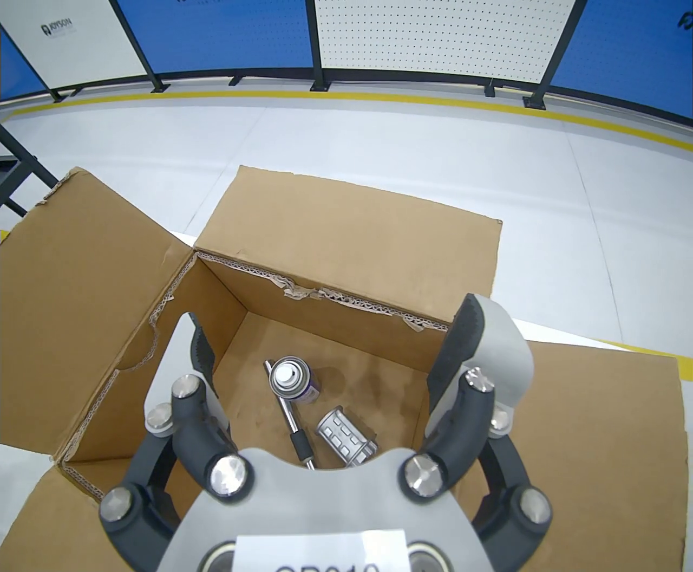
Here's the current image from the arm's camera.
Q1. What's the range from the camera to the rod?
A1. roughly 12.3 in

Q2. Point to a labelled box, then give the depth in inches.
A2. can't see any labelled box

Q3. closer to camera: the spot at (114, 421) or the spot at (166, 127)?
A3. the spot at (114, 421)

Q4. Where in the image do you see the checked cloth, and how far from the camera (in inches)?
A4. not found

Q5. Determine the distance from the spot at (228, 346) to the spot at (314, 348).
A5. roughly 5.0 in

